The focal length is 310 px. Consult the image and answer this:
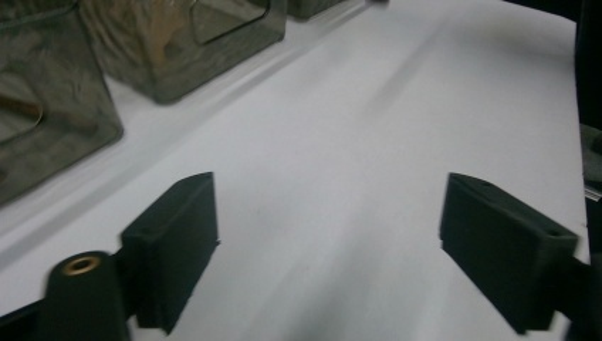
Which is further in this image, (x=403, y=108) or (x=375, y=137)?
(x=403, y=108)

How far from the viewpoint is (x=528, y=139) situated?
23.4cm

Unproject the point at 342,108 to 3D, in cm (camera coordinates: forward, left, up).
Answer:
(23.6, -3.2, 4.7)

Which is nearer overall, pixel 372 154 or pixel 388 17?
pixel 372 154

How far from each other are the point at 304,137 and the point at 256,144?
0.033 meters

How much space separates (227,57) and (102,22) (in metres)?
0.083

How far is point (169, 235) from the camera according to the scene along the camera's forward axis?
0.067m

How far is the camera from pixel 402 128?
0.228 m

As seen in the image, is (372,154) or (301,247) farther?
(372,154)

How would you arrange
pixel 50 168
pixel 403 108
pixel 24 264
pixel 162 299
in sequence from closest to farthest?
1. pixel 162 299
2. pixel 24 264
3. pixel 50 168
4. pixel 403 108

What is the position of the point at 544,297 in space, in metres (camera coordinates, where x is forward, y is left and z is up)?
(0.060, -0.048, -0.025)

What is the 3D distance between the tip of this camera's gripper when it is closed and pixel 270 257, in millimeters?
55

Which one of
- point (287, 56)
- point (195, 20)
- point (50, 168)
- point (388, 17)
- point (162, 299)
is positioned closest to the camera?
point (162, 299)

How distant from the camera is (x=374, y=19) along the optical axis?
0.360 metres

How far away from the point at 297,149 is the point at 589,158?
51.78 inches

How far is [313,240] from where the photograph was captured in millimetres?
157

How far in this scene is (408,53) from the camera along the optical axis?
1.020 ft

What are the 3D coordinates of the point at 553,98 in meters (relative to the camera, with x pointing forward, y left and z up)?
(0.280, -0.231, 0.066)

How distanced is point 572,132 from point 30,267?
36.3 centimetres

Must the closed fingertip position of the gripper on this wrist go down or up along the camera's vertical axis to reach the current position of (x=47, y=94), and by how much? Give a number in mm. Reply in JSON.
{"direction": "up", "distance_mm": 43}

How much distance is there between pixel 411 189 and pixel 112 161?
0.177m

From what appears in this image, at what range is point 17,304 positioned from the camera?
0.117 metres

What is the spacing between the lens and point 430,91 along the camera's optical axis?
0.873ft

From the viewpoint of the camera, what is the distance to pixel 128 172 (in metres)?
0.174

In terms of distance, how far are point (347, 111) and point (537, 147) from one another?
0.477ft

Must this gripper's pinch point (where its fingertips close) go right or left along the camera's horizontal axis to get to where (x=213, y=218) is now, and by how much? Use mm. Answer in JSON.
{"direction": "left", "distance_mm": 36}

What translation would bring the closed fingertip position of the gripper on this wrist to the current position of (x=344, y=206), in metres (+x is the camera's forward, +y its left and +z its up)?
(0.060, -0.015, -0.013)
